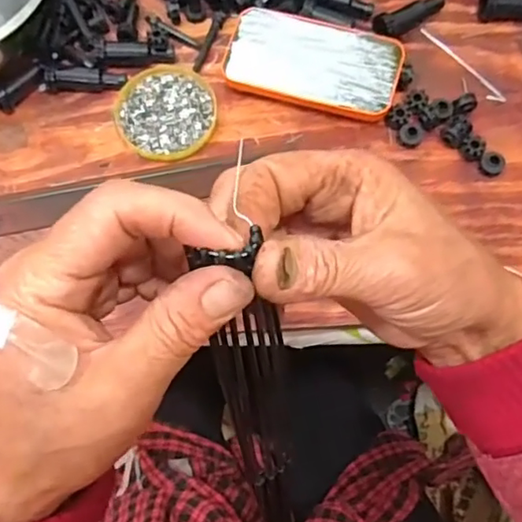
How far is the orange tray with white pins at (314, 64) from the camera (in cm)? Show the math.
Endpoints: (230, 43), (398, 85)
Actual size: about 14.7 cm
Size in pixels = sqrt((398 - 230)^2 + (85 - 43)^2) = 173 px
Focal length: about 590 px
Depth = focal length * actual size / size in pixels = 590 * 14.7 / 173 = 50.1 cm
